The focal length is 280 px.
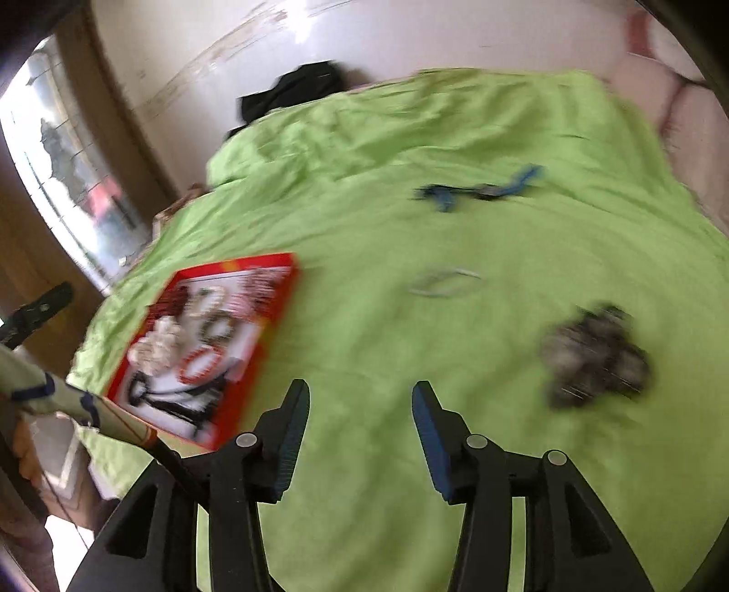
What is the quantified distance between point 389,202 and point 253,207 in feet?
1.043

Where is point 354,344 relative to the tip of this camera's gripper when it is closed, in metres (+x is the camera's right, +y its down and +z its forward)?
(-0.007, -0.007, 0.140)

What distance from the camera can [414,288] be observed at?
11.62 inches

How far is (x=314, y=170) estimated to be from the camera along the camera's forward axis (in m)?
0.545

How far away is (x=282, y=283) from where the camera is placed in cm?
32.7

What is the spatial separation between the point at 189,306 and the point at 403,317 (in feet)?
1.092

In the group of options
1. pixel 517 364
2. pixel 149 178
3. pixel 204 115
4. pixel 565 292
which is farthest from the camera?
pixel 149 178

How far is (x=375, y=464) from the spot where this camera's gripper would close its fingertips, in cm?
9.7

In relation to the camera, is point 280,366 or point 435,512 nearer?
point 435,512

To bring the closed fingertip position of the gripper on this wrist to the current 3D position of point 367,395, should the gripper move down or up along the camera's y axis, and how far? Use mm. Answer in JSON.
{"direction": "down", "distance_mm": 33}

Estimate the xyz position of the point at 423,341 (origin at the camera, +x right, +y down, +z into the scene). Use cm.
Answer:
(5.8, 2.5, 25.3)

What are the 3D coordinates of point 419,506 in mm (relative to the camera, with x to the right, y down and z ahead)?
(41, 132, 157)

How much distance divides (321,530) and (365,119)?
0.632m

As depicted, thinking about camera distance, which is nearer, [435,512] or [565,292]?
[435,512]

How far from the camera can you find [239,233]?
507 mm

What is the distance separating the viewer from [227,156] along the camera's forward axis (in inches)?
24.47

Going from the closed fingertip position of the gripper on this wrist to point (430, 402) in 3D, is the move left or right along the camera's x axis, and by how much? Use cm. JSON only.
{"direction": "right", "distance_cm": 2.5}

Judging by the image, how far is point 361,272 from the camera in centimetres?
33.2

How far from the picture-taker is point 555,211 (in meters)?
0.307

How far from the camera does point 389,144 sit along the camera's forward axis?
462 millimetres

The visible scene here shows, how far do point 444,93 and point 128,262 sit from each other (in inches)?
50.80

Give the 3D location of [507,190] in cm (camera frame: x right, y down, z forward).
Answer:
(23.2, -19.5, 36.5)

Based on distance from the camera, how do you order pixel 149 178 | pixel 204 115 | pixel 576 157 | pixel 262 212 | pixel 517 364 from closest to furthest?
pixel 517 364 → pixel 576 157 → pixel 262 212 → pixel 204 115 → pixel 149 178

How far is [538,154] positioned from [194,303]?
637 mm

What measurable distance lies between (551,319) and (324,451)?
23.7 cm

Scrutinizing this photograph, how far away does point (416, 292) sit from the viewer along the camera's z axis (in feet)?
0.954

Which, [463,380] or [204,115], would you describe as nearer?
[463,380]
